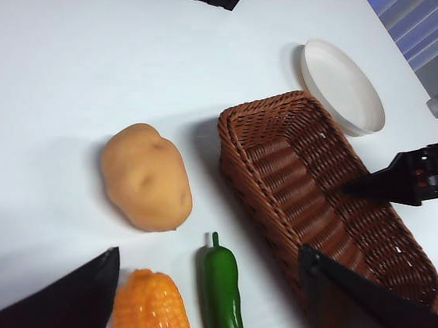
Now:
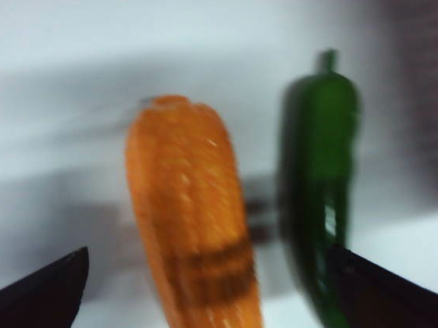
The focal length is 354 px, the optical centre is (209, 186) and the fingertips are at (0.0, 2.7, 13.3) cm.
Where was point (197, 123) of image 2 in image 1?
[165, 285]
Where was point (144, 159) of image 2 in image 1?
[139, 311]
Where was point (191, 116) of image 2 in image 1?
[163, 282]
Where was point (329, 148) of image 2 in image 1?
[227, 288]
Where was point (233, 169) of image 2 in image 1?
[184, 310]
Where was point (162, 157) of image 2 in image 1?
[150, 308]
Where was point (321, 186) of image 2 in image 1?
[226, 310]
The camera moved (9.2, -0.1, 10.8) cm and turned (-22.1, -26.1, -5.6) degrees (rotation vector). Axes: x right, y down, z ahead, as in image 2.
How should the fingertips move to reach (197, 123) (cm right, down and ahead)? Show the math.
In image 1: (165, 285)
Lens distortion: small
With the camera's turn undone = (165, 285) rotated by (22.1, 26.1, 5.6) degrees = (329, 148)
Shift in x = 329 - 197 = 132 px
Pixels from centre = 329 - 209 = 120 px
Depth = (focal length * move right - pixels from centre * move ahead) / shift = (354 * 9.2 - 120 * 10.8) / 132 = (3256.8 - 1296) / 132 = 1960.8 / 132 = 14.9 cm
Right of the camera = (x - centre x) * depth / focal length = (197 - 209) * 14.9 / 354 = -0.5 cm
Down from the camera = (y - centre y) * depth / focal length = (123 - 186) * 14.9 / 354 = -2.7 cm
Offset = (right, down, depth) - fingertips = (-0.5, -2.7, 14.9) - (0.0, 2.7, 13.3) = (-0.5, -5.4, 1.6) cm
Would the fingertips close on that exact spot? no
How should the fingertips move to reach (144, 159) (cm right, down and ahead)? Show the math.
In image 1: (139, 311)
Lens distortion: small
With the camera's turn undone = (139, 311) rotated by (22.1, 26.1, 5.6) degrees = (300, 169)
Shift in x = 300 - 144 = 156 px
Pixels from centre = 300 - 209 = 91 px
Depth = (focal length * move right - pixels from centre * move ahead) / shift = (354 * 9.2 - 91 * 10.8) / 156 = (3256.8 - 982.8) / 156 = 2274 / 156 = 14.6 cm
Right of the camera = (x - centre x) * depth / focal length = (144 - 209) * 14.6 / 354 = -2.7 cm
Down from the camera = (y - centre y) * depth / focal length = (159 - 186) * 14.6 / 354 = -1.1 cm
Offset = (right, down, depth) - fingertips = (-2.7, -1.1, 14.6) - (0.0, 2.7, 13.3) = (-2.7, -3.8, 1.3) cm
Would the fingertips close on that exact spot? no
